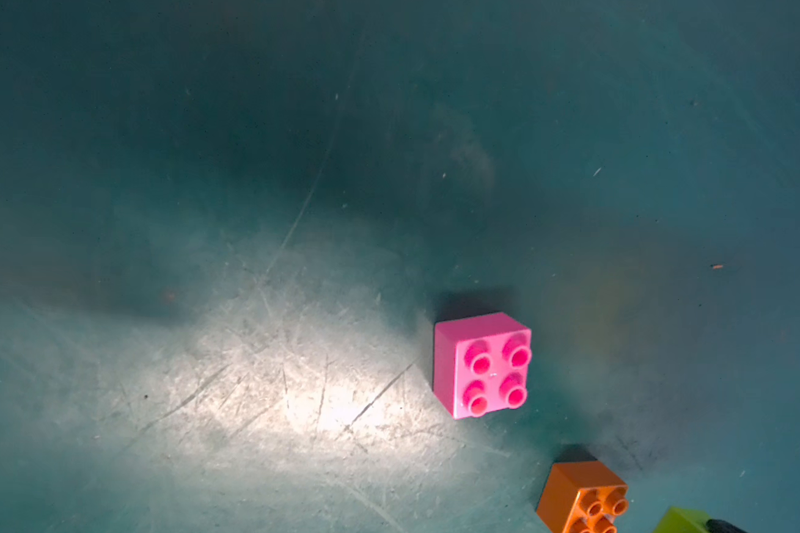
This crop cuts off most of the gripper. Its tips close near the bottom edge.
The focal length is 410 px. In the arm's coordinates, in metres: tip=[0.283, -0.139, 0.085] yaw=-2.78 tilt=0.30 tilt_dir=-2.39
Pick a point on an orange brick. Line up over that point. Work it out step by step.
Orange brick: pixel (582, 500)
Spot straight below the gripper: (309, 373)
Error right in the image ≈ 0.127 m
Error up in the image ≈ -0.076 m
Image right, in the arm's axes = (cos(yaw), sin(yaw)) = (cos(-2.78), sin(-2.78)) = (-0.935, -0.354)
Image up, in the arm's axes = (-sin(yaw), cos(yaw)) = (0.354, -0.935)
Move = error right · image right + error up · image up = 0.127 · (-0.935, -0.354) + (-0.076) · (0.354, -0.935) = (-0.146, 0.026) m
New position = tip + move = (0.283, -0.139) + (-0.146, 0.026) = (0.137, -0.113) m
Distance to move = √((-0.146)² + 0.026²) = 0.148 m
Lined up already (within 0.02 m)? 0.148 ≥ 0.02, so no
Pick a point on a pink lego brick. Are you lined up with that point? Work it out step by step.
Pink lego brick: pixel (481, 345)
Spot straight below the gripper: (309, 373)
Error right in the image ≈ 0.062 m
Error up in the image ≈ 0.011 m
Image right, in the arm's axes = (cos(yaw), sin(yaw)) = (cos(-2.78), sin(-2.78)) = (-0.935, -0.354)
Image up, in the arm's axes = (-sin(yaw), cos(yaw)) = (0.354, -0.935)
Move = error right · image right + error up · image up = 0.062 · (-0.935, -0.354) + 0.011 · (0.354, -0.935) = (-0.054, -0.032) m
New position = tip + move = (0.283, -0.139) + (-0.054, -0.032) = (0.229, -0.171) m
Distance to move = √((-0.054)² + (-0.032)²) = 0.063 m
Lined up (within 0.02 m)? 0.063 ≥ 0.02, so no
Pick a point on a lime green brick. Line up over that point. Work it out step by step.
Lime green brick: pixel (680, 529)
Spot straight below the gripper: (309, 373)
Error right in the image ≈ 0.157 m
Error up in the image ≈ -0.076 m
Image right, in the arm's axes = (cos(yaw), sin(yaw)) = (cos(-2.78), sin(-2.78)) = (-0.935, -0.354)
Image up, in the arm's axes = (-sin(yaw), cos(yaw)) = (0.354, -0.935)
Move = error right · image right + error up · image up = 0.157 · (-0.935, -0.354) + (-0.076) · (0.354, -0.935) = (-0.174, 0.015) m
New position = tip + move = (0.283, -0.139) + (-0.174, 0.015) = (0.109, -0.124) m
Distance to move = √((-0.174)² + 0.015²) = 0.175 m
Lined up already (within 0.02 m)? 0.175 ≥ 0.02, so no
